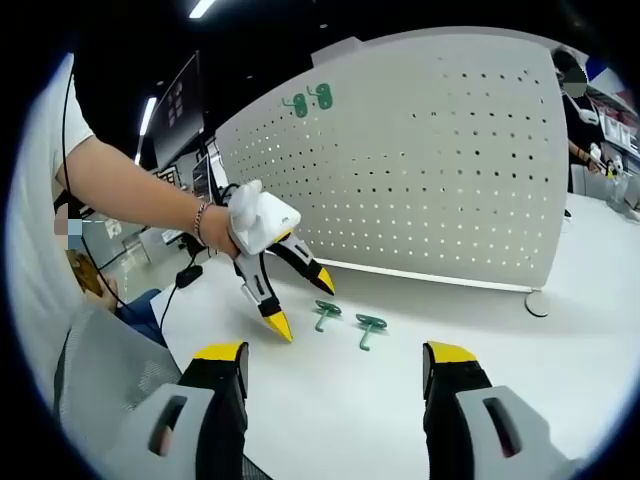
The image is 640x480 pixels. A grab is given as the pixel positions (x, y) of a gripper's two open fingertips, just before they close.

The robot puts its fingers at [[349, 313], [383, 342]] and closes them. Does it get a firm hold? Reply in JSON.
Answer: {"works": true}

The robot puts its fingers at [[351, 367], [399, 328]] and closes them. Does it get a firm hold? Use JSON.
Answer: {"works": false, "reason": "misses"}

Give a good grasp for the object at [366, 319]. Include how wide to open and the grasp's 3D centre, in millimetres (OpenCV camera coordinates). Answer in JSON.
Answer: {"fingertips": [[345, 347], [392, 313]], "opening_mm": 83, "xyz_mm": [51, 111, 261]}

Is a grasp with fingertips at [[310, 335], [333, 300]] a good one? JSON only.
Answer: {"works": true}

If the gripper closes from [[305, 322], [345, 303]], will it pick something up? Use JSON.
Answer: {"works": true}

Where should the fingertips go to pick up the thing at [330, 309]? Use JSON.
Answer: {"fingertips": [[307, 320], [346, 303]]}

